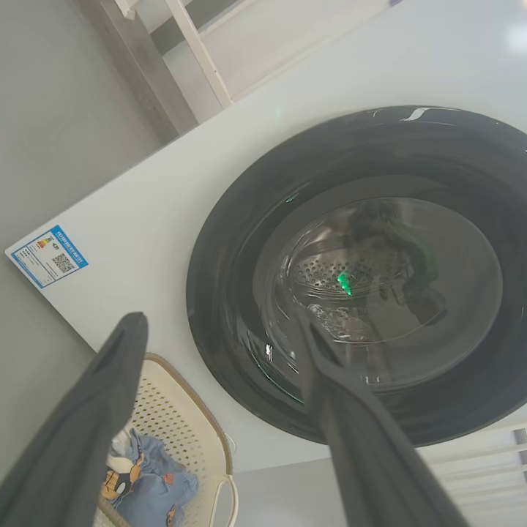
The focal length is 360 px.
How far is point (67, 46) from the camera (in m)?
0.931
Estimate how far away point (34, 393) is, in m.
0.516
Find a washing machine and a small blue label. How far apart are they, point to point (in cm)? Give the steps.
Washing machine: at (435, 195), depth ≈ 39.4 cm
Small blue label: at (50, 258), depth ≈ 51.5 cm
Offset in the image plane ≈ 48.8 cm
Depth offset = 51.5 − 39.4 = 12.1 cm
Straight-line distance = √(offset in the image plane² + depth offset²) = √(48.8² + 12.1²) = 50.3 cm
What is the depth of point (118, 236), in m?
0.477
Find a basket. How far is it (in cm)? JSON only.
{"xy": [171, 418], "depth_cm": 63.6}
